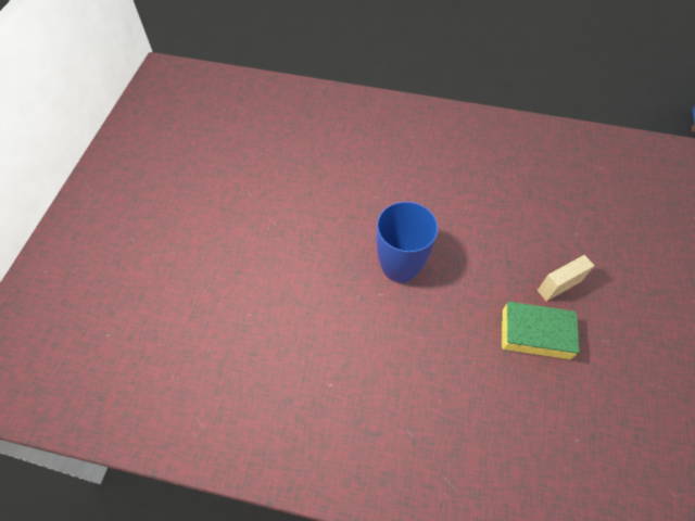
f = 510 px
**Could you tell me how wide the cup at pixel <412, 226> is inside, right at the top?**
~9 centimeters

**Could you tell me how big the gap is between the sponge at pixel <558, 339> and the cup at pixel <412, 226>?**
~14 centimeters

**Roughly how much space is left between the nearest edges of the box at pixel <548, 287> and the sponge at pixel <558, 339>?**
~3 centimeters

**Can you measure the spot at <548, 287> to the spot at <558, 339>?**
~9 centimeters

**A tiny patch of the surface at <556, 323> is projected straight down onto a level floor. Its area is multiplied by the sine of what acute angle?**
~90°

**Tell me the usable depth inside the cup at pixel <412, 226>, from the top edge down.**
~12 centimeters

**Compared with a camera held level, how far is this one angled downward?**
~60°

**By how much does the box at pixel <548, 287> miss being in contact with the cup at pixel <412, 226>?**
~19 centimeters

